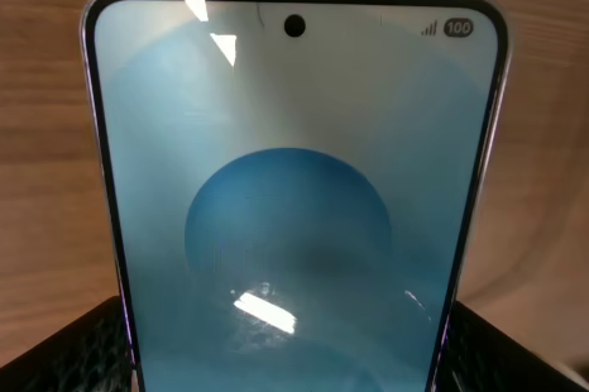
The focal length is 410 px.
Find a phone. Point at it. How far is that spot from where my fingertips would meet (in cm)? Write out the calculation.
Where the fingertips would meet: at (282, 319), depth ≈ 9.5 cm
Phone: at (295, 104), depth ≈ 7.3 cm
Ahead = object depth - fingertip depth = 7.3 - 9.5 = -2.2 cm
Right of the fingertips ≈ 0.3 cm
Down from the fingertips ≈ -4.6 cm
Distance = sqrt(ahead^2 + right^2 + down^2) = sqrt((-2.2)^2 + 0.3^2 + (-4.6)^2) = 5.1 cm
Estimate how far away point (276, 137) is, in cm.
7.5
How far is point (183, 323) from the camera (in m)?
0.09
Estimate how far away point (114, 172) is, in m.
0.08
